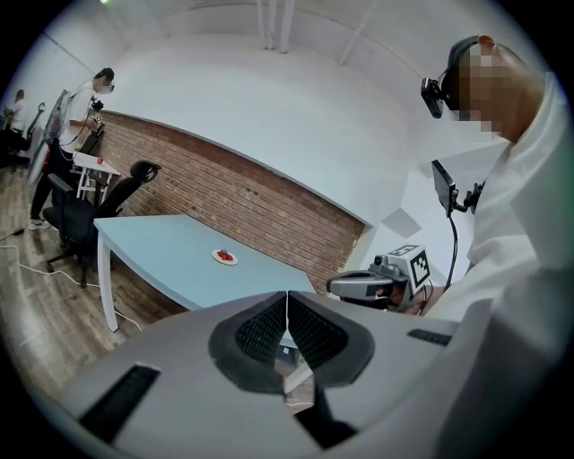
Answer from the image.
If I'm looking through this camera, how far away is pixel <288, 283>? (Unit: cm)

Maybe 82.1 cm.

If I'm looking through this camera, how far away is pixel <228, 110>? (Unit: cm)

Maybe 88.5 cm.

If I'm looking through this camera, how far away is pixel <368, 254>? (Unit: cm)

Maybe 106.1 cm.

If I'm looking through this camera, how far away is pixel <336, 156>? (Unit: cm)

Maybe 100.8 cm.

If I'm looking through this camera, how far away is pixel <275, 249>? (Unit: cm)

Maybe 116.7 cm.

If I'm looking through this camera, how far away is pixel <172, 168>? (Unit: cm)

Maybe 100.1 cm.

